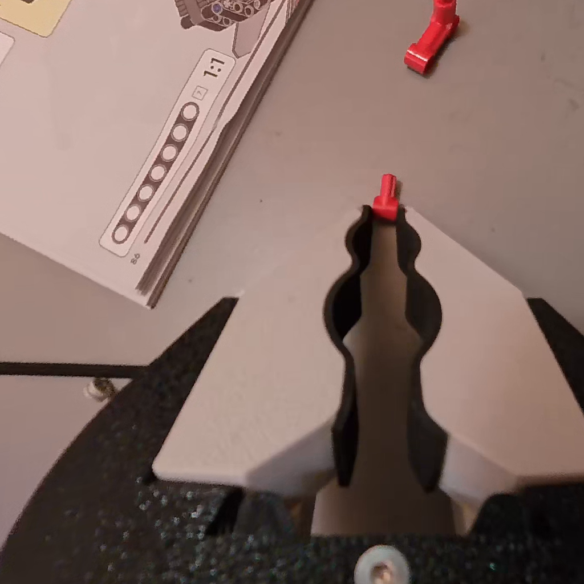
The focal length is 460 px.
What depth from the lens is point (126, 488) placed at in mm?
70

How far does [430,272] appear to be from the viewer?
10.0 centimetres

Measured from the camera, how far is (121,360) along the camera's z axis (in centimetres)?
17.4

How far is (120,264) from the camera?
6.74 inches

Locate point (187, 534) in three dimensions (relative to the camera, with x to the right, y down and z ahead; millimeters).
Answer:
(-12, 30, 63)

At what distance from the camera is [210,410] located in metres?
0.078

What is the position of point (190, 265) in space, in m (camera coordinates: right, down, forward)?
(-0.032, -0.010, 0.170)

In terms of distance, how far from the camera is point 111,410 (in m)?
0.082

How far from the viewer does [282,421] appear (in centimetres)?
7.5

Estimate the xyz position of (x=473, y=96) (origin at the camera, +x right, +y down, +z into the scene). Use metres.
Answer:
(0.063, -0.068, 0.144)

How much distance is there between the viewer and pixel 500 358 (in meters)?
0.077

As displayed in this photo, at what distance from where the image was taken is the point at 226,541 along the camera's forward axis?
59 mm
